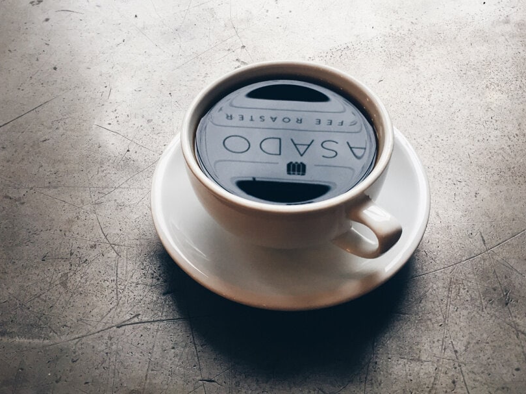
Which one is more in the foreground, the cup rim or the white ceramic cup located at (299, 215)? The white ceramic cup.
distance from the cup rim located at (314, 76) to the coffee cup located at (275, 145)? 0.048 meters.
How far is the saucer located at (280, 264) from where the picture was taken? 0.393 meters.
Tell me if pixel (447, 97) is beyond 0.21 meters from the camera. Yes.
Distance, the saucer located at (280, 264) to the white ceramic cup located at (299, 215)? 0.044 meters.
